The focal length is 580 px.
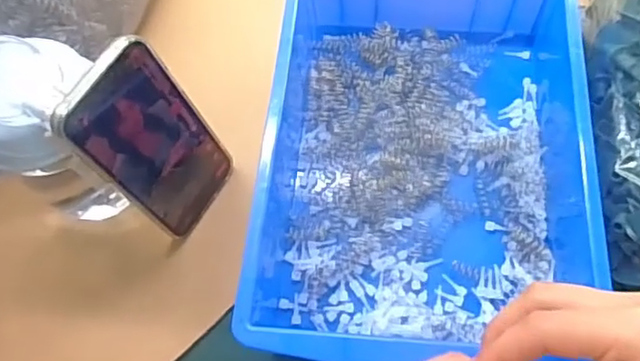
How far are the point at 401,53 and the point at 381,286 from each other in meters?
0.186

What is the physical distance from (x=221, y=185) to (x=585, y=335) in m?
0.288

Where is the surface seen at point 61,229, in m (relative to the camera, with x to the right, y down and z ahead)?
(-0.191, 0.036, 0.446)

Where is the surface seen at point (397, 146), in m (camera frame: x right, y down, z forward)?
(0.057, -0.025, 0.430)

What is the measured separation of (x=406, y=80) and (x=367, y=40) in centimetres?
5.1

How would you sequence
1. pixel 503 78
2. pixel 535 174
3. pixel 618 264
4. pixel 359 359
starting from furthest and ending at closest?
pixel 503 78 > pixel 535 174 > pixel 618 264 > pixel 359 359

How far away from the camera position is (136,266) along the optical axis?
42.9 centimetres

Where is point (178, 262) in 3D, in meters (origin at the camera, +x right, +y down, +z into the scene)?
(-0.102, 0.059, 0.432)

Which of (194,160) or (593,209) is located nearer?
(593,209)

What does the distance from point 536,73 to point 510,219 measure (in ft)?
0.430

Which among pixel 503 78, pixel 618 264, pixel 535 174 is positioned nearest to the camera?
pixel 618 264

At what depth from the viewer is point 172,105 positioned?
379mm

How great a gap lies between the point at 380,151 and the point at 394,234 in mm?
63

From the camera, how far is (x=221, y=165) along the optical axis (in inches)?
17.33

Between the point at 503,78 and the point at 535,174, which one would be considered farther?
the point at 503,78

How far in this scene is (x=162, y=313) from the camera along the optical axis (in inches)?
16.30

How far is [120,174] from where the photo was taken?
0.362 metres

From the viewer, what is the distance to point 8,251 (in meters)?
0.438

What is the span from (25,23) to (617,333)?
16.28 inches

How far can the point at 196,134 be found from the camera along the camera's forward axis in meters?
0.407

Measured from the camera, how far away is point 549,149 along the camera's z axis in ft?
1.387

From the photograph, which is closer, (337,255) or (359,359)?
(359,359)

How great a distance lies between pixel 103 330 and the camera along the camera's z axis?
1.327 feet
